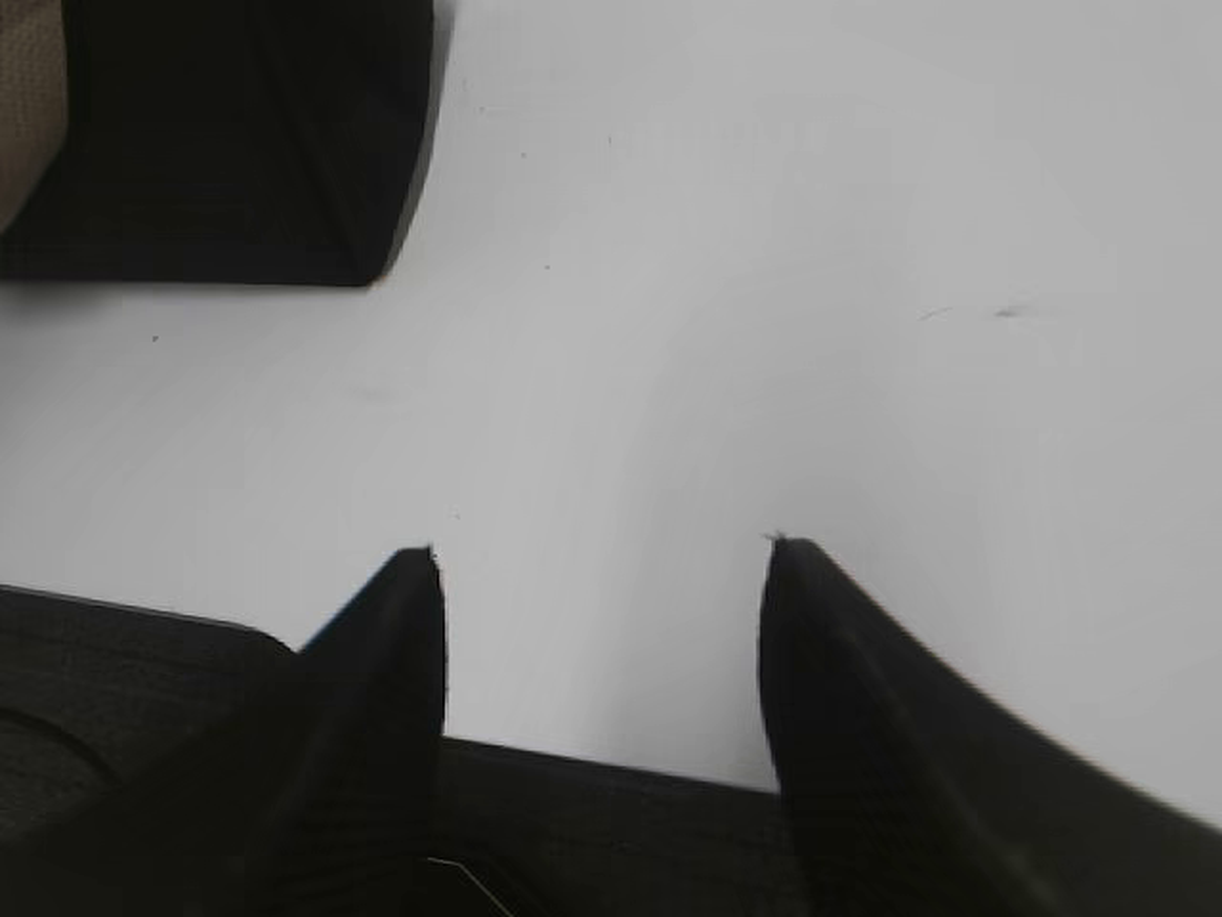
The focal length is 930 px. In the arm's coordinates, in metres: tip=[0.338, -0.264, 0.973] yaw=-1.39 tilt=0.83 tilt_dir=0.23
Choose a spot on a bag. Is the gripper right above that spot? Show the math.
Bag: pixel (230, 134)
Where the gripper would land: (634, 742)
Gap right in the picture ≈ -0.122 m
Gap up in the picture ≈ 0.180 m
Picture right, in the arm's axes = (cos(yaw), sin(yaw)) = (cos(-1.39), sin(-1.39)) = (0.180, -0.984)
Picture up, in the arm's axes = (-sin(yaw), cos(yaw)) = (0.984, 0.180)
Move = gap right × picture right + gap up × picture up = -0.122 × (0.180, -0.984) + 0.180 × (0.984, 0.180) = (0.155, 0.152) m
Target = tip + move = (0.338, -0.264) + (0.155, 0.152) = (0.493, -0.112) m
Distance to move = √(0.155² + 0.152²) = 0.217 m
Lined up (within 0.02 m)? 0.217 ≥ 0.02, so no
